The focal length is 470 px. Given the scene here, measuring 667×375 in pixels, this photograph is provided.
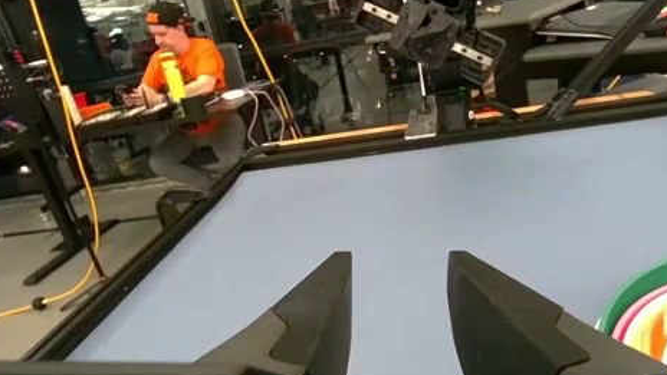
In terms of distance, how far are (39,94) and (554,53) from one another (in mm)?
2128

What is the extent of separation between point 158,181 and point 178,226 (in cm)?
331.1

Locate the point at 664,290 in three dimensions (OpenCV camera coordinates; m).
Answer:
(0.204, 0.064, 0.274)

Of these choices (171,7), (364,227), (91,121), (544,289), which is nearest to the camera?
(544,289)

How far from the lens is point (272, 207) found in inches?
24.72

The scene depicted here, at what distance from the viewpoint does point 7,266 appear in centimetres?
279.3

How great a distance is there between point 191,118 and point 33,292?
4.148 ft

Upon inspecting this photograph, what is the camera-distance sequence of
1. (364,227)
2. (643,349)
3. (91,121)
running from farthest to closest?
(91,121) > (364,227) > (643,349)

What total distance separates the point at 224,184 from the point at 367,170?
8.91 inches

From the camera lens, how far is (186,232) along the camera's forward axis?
607 mm

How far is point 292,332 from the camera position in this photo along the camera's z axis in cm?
6.6

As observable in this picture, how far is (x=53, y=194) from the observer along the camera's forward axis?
8.896 ft

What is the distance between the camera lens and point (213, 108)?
212.0cm

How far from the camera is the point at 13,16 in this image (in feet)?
9.944

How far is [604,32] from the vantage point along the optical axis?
0.924 meters

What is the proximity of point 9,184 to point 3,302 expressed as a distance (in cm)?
180.3

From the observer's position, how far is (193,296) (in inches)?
18.01

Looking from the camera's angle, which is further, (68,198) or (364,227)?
(68,198)

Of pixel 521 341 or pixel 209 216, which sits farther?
pixel 209 216

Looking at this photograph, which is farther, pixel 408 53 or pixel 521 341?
pixel 408 53

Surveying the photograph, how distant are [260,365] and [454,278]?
2.09 inches

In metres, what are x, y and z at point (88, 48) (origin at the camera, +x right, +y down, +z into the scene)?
(-1.700, -0.969, 3.292)

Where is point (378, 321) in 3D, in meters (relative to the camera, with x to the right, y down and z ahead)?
(0.036, 0.105, 0.365)
